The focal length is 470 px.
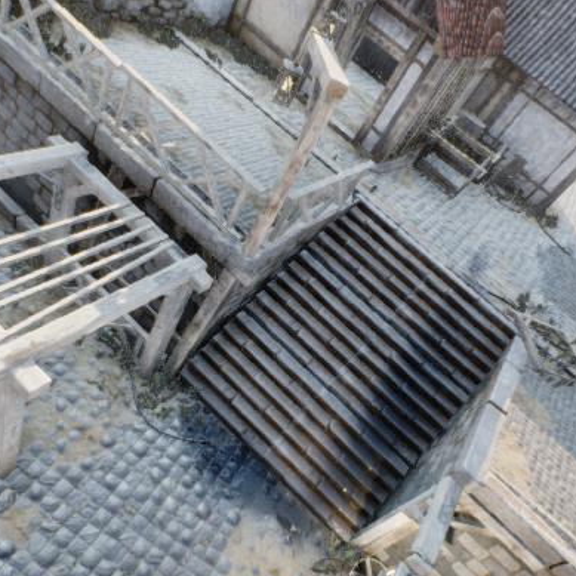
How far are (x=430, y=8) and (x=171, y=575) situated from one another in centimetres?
1152

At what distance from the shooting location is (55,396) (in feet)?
26.7

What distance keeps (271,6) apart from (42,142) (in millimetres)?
6679

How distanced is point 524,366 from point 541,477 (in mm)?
2442

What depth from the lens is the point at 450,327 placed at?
382 inches

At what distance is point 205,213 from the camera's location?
7713mm

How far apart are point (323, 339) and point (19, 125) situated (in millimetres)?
7195

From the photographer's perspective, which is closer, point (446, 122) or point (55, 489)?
point (55, 489)

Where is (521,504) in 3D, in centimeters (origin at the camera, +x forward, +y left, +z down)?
(658, -335, 310)

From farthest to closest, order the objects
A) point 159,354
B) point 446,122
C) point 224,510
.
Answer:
point 446,122, point 159,354, point 224,510

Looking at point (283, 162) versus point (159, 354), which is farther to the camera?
point (283, 162)

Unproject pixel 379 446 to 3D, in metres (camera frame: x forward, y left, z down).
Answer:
(8.98, -1.78, 3.06)

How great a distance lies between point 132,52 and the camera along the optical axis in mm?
10318

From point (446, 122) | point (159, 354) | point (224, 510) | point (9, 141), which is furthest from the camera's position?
point (446, 122)

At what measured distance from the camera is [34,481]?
282 inches

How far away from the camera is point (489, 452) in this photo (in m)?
7.00

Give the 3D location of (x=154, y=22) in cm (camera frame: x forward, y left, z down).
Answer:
(1160, 316, -629)

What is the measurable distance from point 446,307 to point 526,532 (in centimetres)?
452

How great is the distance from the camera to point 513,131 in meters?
14.8

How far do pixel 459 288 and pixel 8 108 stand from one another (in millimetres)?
9651

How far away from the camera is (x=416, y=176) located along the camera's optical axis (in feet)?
41.9

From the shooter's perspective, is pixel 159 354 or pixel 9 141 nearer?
pixel 159 354

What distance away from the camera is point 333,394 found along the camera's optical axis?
9309mm
